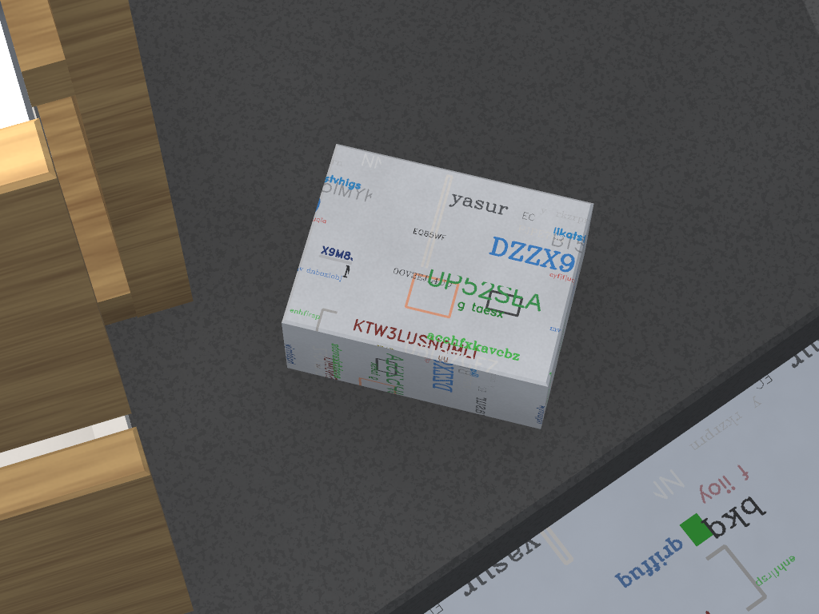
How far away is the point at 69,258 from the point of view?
0.397 meters

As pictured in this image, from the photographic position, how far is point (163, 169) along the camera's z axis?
57.0 centimetres

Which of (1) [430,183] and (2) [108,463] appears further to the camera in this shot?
(1) [430,183]

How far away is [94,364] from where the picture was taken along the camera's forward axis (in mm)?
443

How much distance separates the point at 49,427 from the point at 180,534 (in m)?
0.162

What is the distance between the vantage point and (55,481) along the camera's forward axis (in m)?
0.488

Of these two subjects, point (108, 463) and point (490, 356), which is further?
point (490, 356)

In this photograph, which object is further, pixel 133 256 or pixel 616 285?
pixel 616 285

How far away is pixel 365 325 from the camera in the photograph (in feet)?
1.996

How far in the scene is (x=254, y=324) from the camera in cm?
64.6

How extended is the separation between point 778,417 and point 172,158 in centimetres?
98.4

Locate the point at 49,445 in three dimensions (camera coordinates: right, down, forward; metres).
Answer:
(-0.100, 0.038, 0.610)

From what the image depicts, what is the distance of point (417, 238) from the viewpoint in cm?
61.9

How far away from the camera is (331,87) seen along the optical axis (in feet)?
2.224

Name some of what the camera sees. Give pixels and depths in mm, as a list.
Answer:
- box (436, 285): 613 mm

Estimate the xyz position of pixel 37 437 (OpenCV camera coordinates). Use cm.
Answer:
(-7.9, 2.8, 46.8)

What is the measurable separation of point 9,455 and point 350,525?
0.318ft
